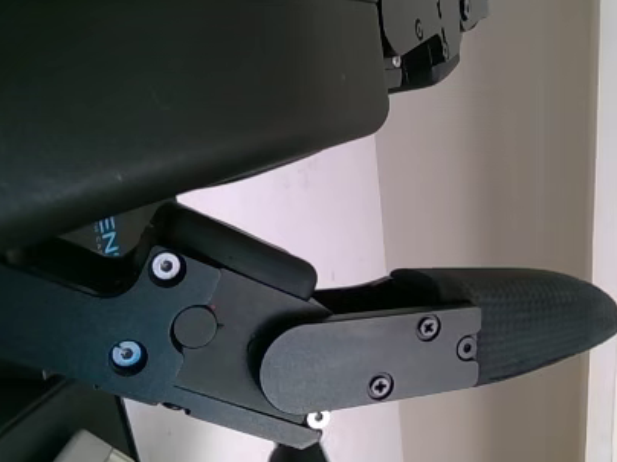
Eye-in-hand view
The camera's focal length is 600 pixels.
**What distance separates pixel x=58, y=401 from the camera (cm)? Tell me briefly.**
The z-distance from the camera to pixel x=58, y=401 is 18.4 cm.

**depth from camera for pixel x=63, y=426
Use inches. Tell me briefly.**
Pixel x=63, y=426 is at a depth of 7.2 in.

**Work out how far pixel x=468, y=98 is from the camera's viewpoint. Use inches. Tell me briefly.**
In camera coordinates, pixel x=468, y=98 has a depth of 18.5 in.

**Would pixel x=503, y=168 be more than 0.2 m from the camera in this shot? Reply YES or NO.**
YES

